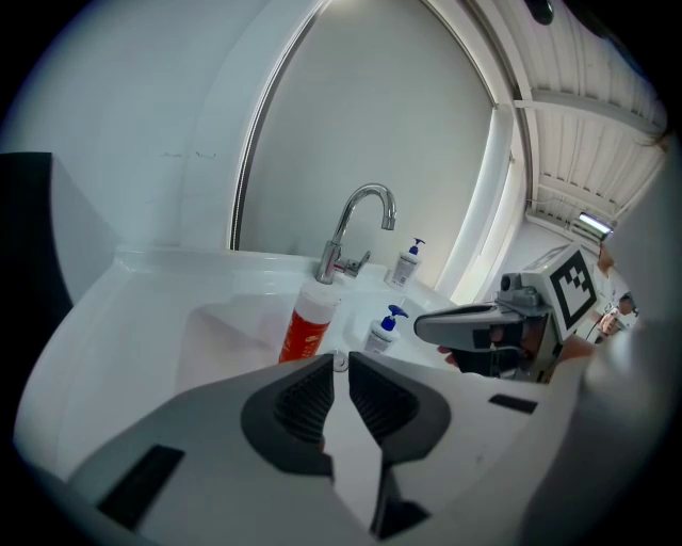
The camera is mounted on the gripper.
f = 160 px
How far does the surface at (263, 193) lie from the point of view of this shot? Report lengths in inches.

Roughly 16.6 inches

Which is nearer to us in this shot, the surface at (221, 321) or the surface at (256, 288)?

The surface at (221, 321)

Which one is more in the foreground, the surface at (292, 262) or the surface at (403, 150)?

The surface at (292, 262)

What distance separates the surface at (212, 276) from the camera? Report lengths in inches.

Roughly 11.3 inches

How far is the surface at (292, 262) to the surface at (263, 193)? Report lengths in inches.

Roughly 9.3 inches

